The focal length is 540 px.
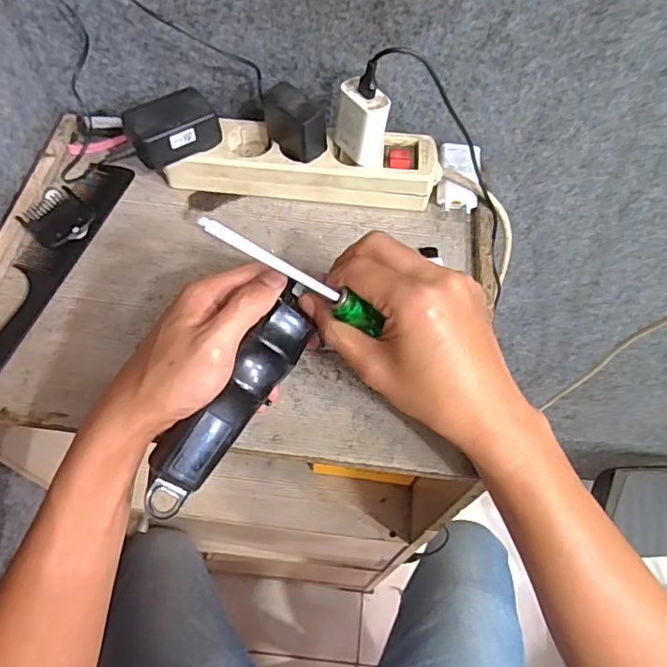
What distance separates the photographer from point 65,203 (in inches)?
17.87

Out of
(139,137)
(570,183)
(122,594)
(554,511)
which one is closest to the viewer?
(554,511)

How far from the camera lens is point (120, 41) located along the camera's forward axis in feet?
1.45

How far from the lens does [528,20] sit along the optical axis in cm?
39.4

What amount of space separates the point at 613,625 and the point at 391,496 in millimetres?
328

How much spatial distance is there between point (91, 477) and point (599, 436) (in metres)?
0.99

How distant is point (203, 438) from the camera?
33.7cm

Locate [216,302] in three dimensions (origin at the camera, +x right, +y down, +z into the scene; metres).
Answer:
(-0.073, -0.020, 0.336)

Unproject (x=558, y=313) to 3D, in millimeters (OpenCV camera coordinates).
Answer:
(294, -26, 704)

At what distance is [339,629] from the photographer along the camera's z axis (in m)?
1.10

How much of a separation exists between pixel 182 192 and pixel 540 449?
0.35 m

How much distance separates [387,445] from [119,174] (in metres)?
0.34

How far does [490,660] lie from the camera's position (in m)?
0.61

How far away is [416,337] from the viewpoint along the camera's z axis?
291 mm

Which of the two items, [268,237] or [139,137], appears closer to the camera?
[139,137]

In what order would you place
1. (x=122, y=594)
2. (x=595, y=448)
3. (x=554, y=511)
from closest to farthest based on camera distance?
(x=554, y=511), (x=122, y=594), (x=595, y=448)

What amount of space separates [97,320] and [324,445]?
19.8cm

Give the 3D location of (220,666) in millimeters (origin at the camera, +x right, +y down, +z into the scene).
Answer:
(-127, 375, 607)

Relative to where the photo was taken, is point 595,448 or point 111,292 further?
point 595,448

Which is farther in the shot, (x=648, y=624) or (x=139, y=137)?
(x=139, y=137)

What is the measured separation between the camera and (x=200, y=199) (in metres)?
0.47

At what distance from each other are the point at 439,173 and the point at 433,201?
0.02 meters

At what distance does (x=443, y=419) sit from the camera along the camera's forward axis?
0.31 m
